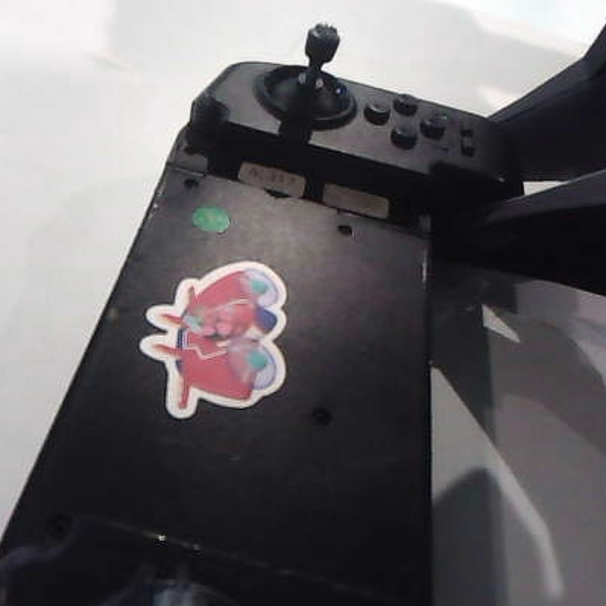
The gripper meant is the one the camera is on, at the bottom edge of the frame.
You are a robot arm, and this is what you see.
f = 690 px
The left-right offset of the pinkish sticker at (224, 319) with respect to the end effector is 0.7 cm right.
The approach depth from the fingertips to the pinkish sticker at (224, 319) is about 7.8 cm.
